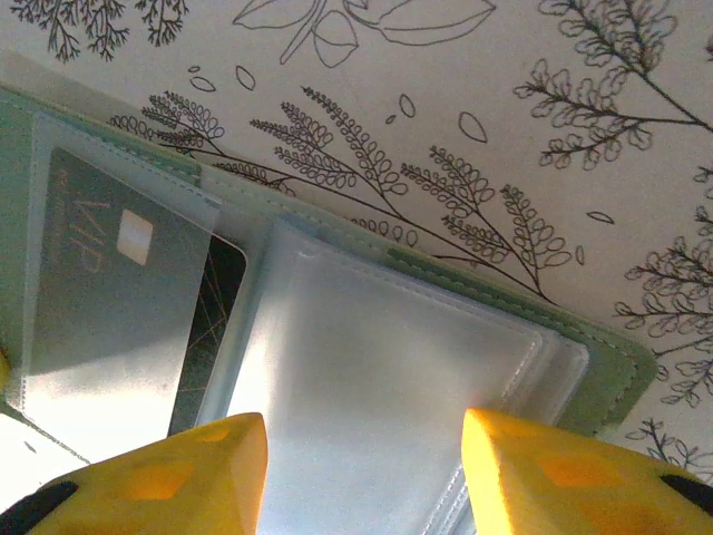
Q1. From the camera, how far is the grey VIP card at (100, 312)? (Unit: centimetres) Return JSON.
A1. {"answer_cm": 11.1}

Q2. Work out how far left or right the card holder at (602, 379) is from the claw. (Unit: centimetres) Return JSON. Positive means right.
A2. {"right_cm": 4.9}

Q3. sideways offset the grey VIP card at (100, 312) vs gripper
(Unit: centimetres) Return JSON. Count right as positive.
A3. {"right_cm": -6.7}

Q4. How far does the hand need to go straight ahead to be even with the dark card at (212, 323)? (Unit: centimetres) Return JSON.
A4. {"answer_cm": 1.8}

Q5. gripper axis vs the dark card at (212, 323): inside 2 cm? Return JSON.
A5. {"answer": false}

